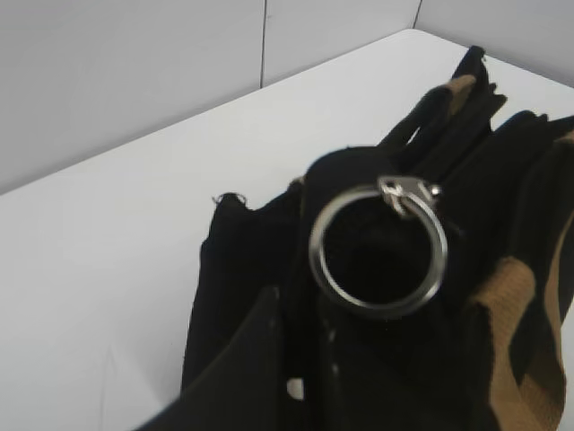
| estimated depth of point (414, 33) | 69.3cm. |
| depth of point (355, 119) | 51.0cm. |
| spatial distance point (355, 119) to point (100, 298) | 33.0cm. |
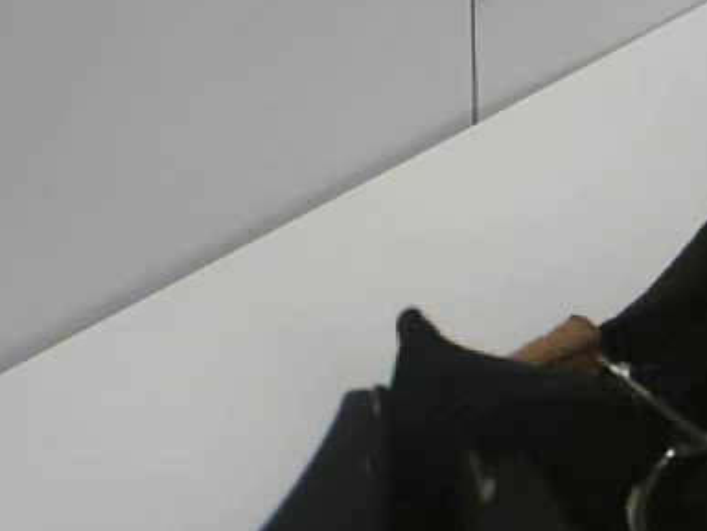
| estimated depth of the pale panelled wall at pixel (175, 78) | 45.3cm. |
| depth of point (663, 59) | 63.2cm. |
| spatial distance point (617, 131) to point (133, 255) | 31.0cm. |
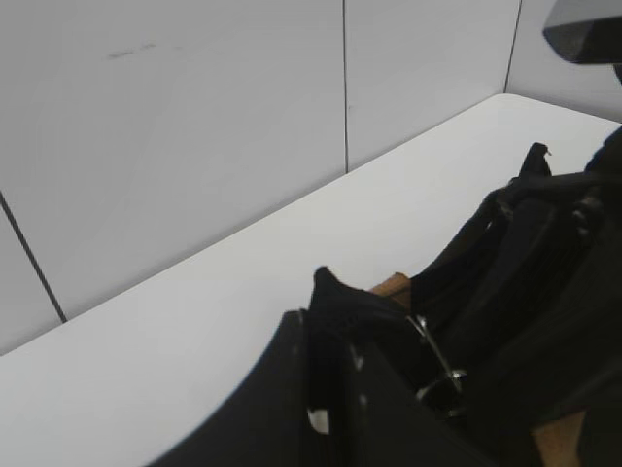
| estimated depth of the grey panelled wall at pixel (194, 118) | 44.2cm. |
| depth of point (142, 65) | 39.1cm. |
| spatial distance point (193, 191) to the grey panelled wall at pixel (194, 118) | 7.5cm. |
